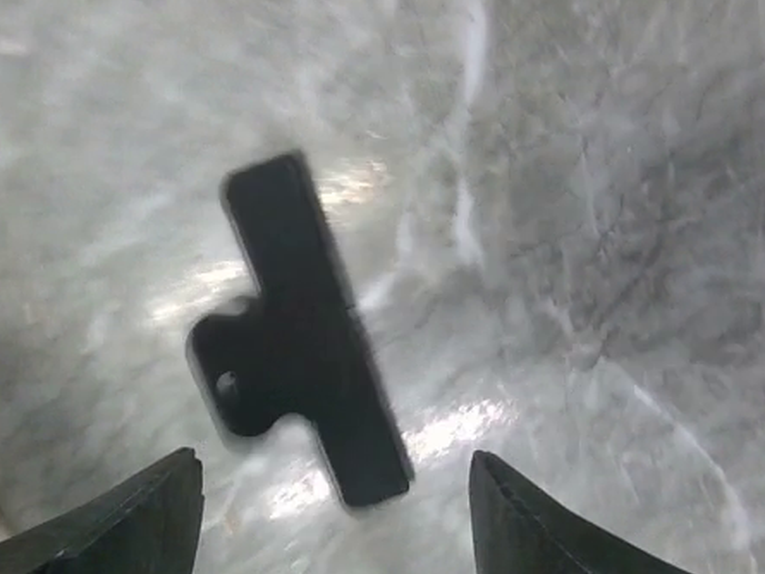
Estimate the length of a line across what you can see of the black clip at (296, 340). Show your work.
Physical span: about 4.8 cm
Edge pixels: (202, 373), (358, 319)
Span in the image = sqrt((358 - 202)^2 + (373 - 319)^2) = 165 px
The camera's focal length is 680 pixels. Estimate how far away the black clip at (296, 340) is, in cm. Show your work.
Distance = focal length * physical span / span in the image = 680 * 4.8 / 165 = 19.8 cm
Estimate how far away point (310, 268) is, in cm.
18.2
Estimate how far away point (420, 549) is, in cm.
21.0
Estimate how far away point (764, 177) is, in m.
0.145
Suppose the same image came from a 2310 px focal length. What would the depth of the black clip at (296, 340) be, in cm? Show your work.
Distance = focal length * physical span / span in the image = 2310 * 4.8 / 165 = 67.2 cm
